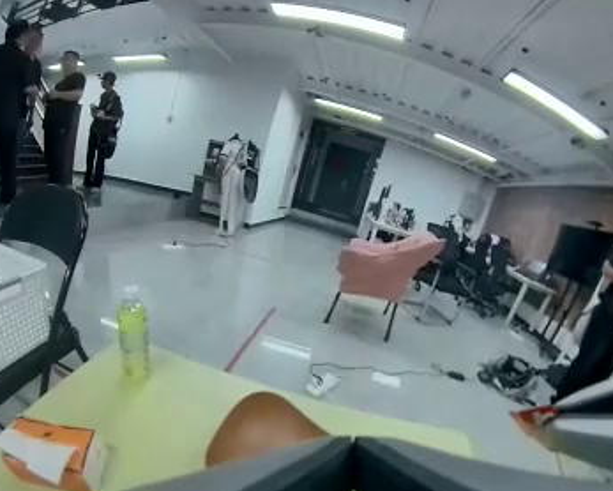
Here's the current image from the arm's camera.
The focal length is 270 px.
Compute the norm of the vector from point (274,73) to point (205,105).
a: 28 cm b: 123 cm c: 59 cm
b

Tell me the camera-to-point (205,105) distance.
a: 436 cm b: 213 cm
a

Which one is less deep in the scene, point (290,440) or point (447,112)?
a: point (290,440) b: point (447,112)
a

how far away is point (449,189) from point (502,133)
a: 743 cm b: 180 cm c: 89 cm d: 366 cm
b

